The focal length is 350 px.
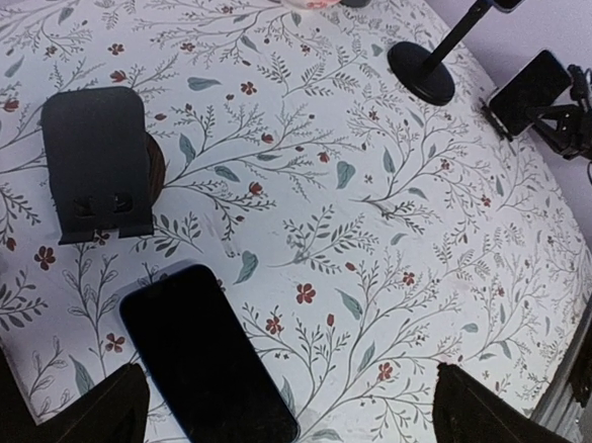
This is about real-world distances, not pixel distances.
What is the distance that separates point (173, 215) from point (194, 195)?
0.078 feet

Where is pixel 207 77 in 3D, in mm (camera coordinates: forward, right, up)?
(306, -85, 139)

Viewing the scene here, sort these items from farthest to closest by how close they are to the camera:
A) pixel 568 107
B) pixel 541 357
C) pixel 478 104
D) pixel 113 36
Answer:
pixel 478 104 > pixel 568 107 > pixel 541 357 > pixel 113 36

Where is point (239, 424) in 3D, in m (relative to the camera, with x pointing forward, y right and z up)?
(0.203, -0.037, -0.137)

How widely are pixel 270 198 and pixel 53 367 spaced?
21.2 cm

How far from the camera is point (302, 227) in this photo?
284mm

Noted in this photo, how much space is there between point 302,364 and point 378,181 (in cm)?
18.9

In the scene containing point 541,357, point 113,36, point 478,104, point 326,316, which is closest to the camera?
point 326,316

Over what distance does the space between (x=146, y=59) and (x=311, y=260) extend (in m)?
0.25

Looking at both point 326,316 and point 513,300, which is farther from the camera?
point 513,300

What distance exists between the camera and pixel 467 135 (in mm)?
430

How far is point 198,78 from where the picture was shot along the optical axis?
30.2 centimetres

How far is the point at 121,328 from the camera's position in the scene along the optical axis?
0.674ft

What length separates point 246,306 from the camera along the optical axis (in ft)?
0.80

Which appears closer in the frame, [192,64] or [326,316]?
[326,316]

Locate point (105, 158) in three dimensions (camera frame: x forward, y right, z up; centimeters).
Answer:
(19.4, -12.1, 4.0)

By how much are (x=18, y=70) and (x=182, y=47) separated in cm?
17.2

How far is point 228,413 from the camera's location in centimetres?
20.3

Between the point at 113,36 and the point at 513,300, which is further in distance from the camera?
the point at 513,300

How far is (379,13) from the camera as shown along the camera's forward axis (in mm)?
477

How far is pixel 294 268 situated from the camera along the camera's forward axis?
0.880ft

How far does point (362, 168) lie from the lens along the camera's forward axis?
331 mm

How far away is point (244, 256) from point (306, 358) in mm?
90
